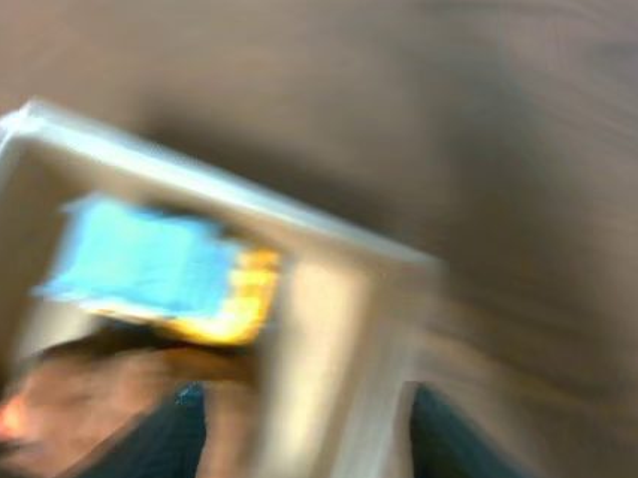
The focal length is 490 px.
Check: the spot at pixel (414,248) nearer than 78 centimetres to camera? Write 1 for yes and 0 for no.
1
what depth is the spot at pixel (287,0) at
approximately 34.8 centimetres
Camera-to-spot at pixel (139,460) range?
approximately 6.4 centimetres
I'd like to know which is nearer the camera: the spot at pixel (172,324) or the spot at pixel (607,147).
the spot at pixel (172,324)
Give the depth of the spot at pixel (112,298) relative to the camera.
approximately 22.2 centimetres
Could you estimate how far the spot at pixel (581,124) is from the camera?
approximately 35.8 centimetres
